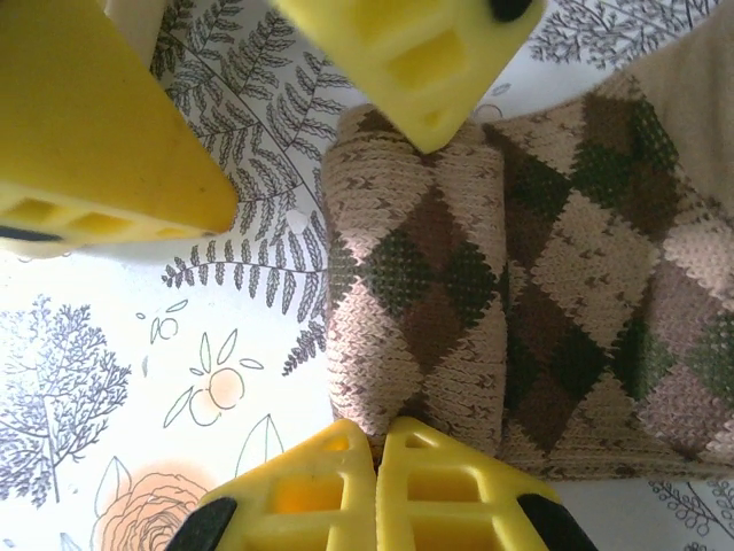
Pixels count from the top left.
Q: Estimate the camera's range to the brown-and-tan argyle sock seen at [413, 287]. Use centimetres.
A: 8.7
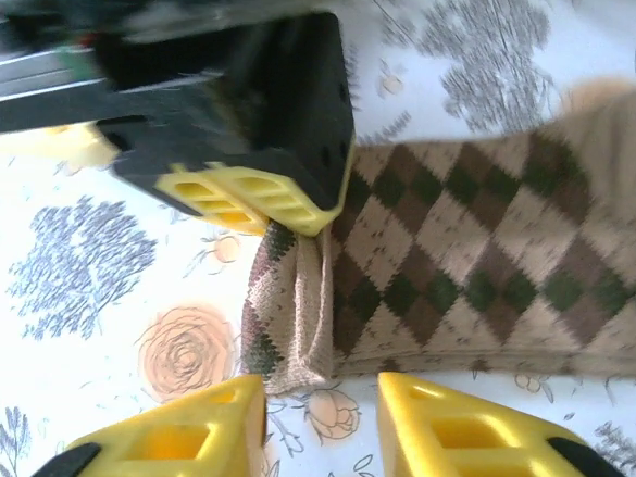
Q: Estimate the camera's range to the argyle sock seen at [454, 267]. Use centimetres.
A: 15.2
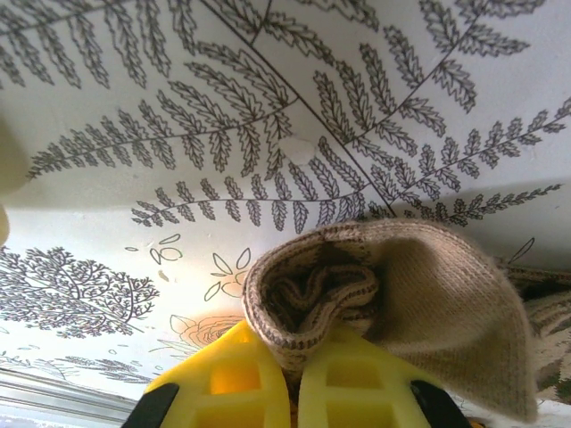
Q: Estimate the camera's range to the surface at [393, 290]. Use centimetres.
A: 9.2
